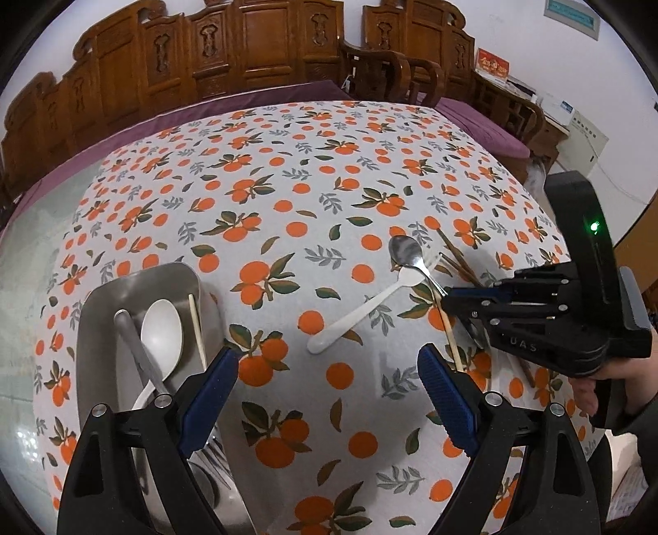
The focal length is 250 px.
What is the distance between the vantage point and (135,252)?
0.748ft

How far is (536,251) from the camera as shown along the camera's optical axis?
0.28m

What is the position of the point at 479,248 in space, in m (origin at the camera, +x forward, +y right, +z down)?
(0.263, 0.181, -0.037)

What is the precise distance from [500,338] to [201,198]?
33.9cm

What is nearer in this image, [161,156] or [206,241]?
[206,241]

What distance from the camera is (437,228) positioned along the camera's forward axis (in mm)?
271

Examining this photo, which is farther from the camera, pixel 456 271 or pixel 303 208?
pixel 303 208

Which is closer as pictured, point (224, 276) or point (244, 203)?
point (224, 276)

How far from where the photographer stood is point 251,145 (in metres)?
0.35

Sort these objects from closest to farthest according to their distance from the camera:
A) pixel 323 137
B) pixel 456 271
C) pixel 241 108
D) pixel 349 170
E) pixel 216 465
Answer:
pixel 216 465
pixel 456 271
pixel 349 170
pixel 323 137
pixel 241 108

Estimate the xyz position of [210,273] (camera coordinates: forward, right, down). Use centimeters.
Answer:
(22.1, -11.1, -0.6)

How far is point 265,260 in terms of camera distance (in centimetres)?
23.3

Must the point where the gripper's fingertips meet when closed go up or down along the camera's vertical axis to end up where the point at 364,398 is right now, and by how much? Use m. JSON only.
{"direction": "down", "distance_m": 0.054}

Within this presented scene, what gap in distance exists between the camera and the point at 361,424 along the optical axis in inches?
6.42

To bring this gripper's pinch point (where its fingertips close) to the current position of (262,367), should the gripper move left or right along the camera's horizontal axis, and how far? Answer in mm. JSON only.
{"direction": "left", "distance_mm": 50}

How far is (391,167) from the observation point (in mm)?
334

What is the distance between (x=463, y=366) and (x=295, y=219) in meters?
0.22

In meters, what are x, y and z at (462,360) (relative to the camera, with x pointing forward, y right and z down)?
(0.192, 0.117, 0.070)

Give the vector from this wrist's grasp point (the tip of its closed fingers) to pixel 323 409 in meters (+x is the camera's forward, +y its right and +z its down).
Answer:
(0.038, -0.003, 0.060)

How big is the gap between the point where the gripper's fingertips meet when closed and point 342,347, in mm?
68

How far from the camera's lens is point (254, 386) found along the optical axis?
0.567 feet

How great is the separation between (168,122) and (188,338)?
3.058 feet

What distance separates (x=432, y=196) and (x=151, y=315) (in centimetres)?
34.3

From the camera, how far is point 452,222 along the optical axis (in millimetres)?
283

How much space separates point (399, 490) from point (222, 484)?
5.13 inches

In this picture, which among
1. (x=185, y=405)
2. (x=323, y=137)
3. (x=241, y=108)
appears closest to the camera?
(x=185, y=405)

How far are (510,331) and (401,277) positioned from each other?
0.12 m
